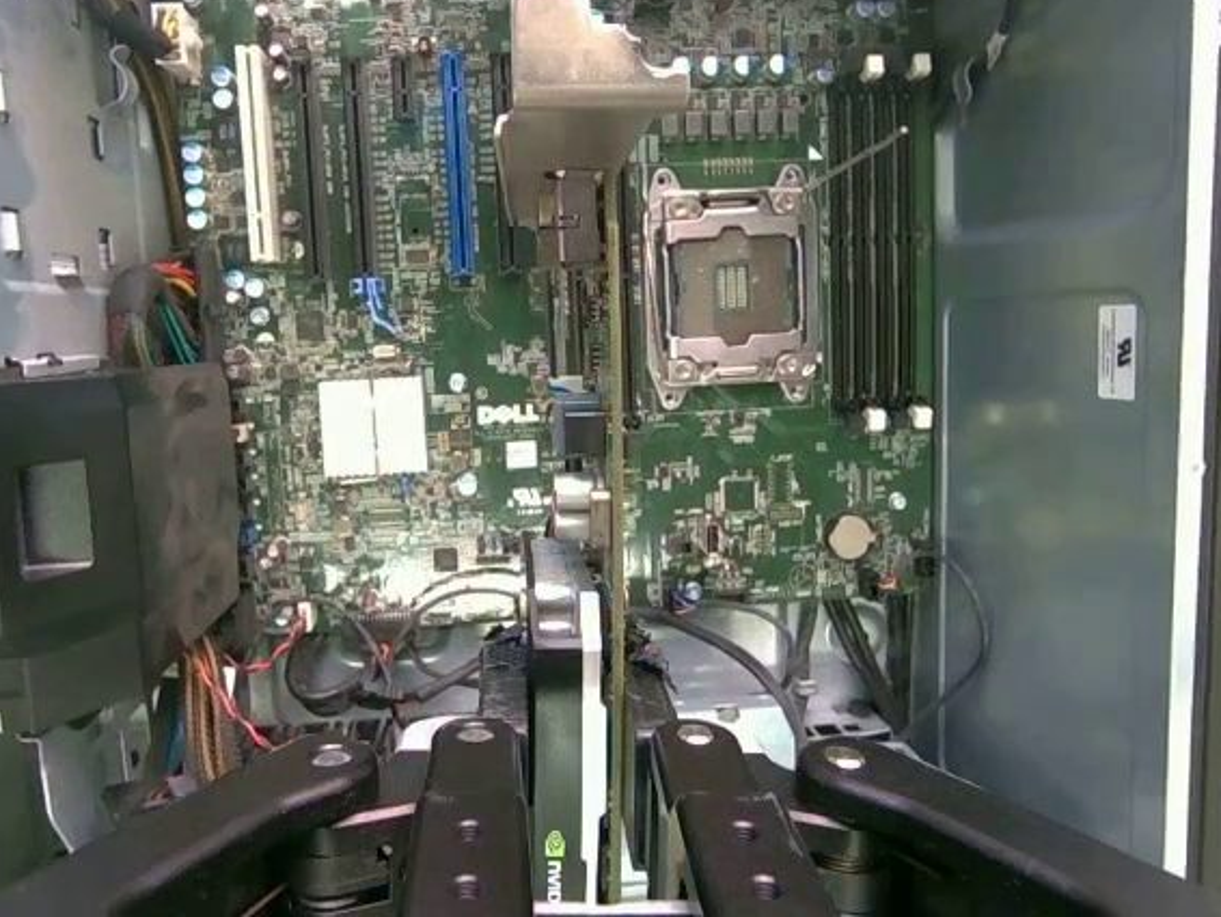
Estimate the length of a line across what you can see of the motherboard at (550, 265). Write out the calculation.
True span ≈ 31.1 cm
Opposite edges: (200, 288), (930, 241)
Apparent span = sqrt((930 - 200)^2 + (288 - 241)^2) = 732 px
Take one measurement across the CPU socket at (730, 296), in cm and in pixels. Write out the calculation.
True span ≈ 8.2 cm
Opposite edges: (727, 190), (734, 382)
Apparent span = sqrt((734 - 727)^2 + (382 - 190)^2) = 192 px
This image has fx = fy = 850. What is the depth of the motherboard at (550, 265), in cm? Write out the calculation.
Distance = focal length * true span / apparent span = 850 * 31.1 / 732 = 36.1 cm
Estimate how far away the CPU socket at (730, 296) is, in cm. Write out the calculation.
Distance = focal length * true span / apparent span = 850 * 8.2 / 192 = 36.3 cm
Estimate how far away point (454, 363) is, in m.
0.367
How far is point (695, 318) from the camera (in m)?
0.367
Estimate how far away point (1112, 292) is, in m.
0.267
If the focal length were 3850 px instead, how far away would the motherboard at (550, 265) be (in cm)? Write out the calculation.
Distance = focal length * true span / apparent span = 3850 * 31.1 / 732 = 163.6 cm
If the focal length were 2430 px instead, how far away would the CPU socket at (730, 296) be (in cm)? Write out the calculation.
Distance = focal length * true span / apparent span = 2430 * 8.2 / 192 = 103.8 cm
